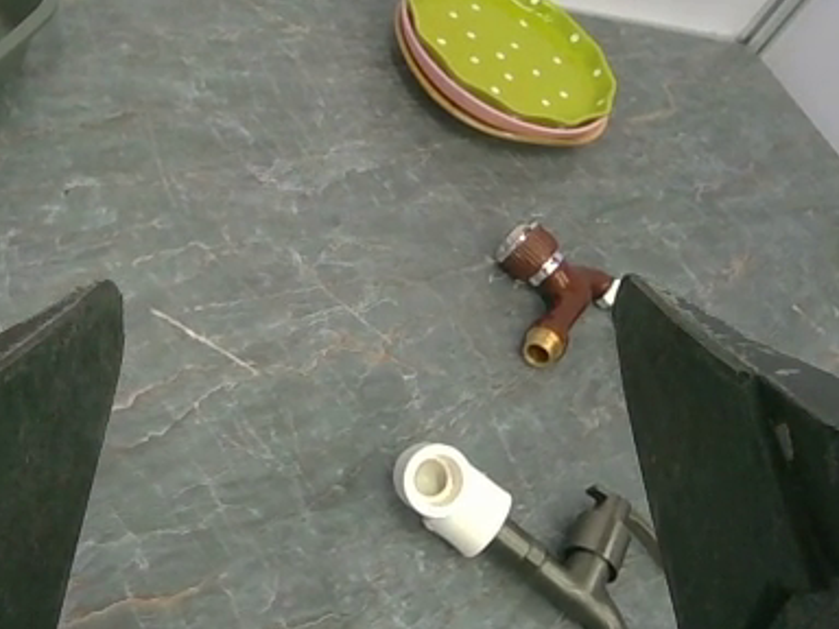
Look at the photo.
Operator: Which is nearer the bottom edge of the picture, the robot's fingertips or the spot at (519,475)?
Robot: The spot at (519,475)
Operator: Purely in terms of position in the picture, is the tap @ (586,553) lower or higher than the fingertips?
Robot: Lower
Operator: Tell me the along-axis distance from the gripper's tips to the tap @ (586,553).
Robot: 0.057m
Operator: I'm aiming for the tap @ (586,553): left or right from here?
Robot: Right
